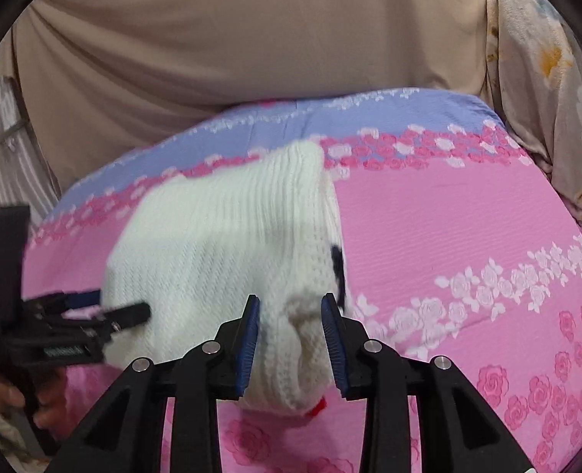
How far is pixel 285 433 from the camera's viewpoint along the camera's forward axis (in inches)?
5.23

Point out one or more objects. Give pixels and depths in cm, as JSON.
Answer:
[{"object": "beige cloth", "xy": [212, 63], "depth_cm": 43.7}]

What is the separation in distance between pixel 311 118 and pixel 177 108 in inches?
16.66

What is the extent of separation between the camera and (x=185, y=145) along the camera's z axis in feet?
1.575

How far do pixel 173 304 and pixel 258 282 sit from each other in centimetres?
7.1

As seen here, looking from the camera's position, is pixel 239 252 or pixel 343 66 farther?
pixel 343 66

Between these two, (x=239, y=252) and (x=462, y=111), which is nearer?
(x=239, y=252)

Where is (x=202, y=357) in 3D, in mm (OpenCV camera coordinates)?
(-30, 40, 68)

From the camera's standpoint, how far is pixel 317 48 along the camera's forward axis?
0.420 meters

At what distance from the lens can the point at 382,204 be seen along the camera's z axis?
0.892 ft

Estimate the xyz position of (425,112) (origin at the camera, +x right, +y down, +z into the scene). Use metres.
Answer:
(0.291, -0.272, 0.405)

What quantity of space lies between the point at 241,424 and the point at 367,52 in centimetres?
68.5

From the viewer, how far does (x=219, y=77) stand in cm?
47.1

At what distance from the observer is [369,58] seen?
0.428 meters

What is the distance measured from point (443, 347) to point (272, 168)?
0.220 metres

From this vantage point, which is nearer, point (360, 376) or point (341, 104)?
point (360, 376)

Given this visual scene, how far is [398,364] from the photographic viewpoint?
0.063 meters

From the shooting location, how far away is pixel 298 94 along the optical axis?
1.735ft
